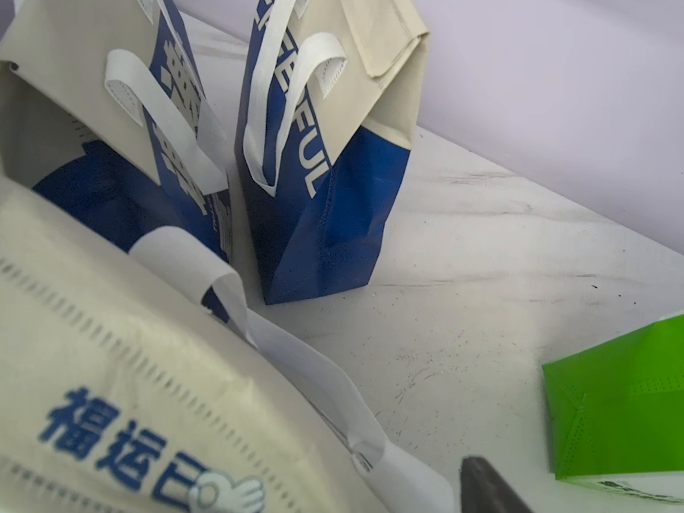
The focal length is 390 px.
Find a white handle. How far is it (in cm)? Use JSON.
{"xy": [132, 84], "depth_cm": 20.5}
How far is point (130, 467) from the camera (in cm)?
6.6
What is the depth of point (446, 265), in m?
0.455
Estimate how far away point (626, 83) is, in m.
0.448
